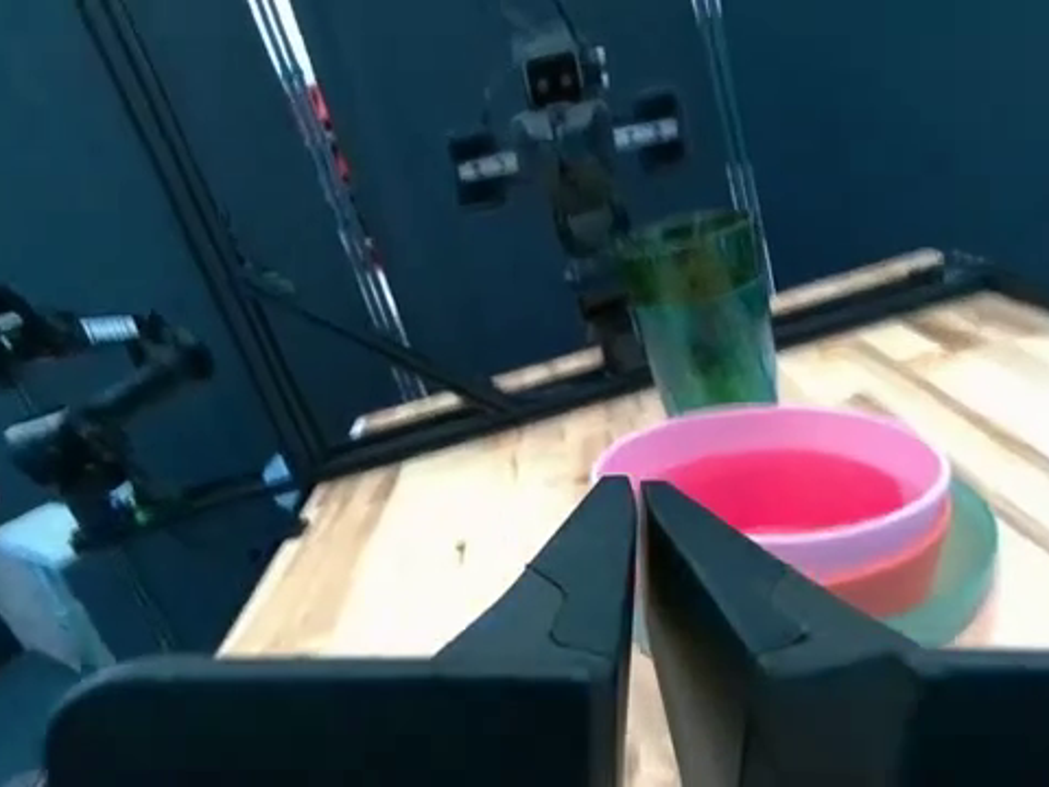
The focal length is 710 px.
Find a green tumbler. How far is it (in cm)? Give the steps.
Pixel: (689, 259)
Opposite edges: (635, 322), (767, 302)
Size in pixels = sqrt((767 - 635)^2 + (322 - 302)^2) = 134 px
True size ≈ 8.1 cm
Depth = focal length * true size / size in pixels = 710 * 8.1 / 134 = 42.9 cm
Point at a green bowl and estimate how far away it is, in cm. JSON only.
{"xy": [936, 621], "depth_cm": 24.5}
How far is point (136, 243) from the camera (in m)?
1.460
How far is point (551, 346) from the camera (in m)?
1.708
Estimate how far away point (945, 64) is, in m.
1.479
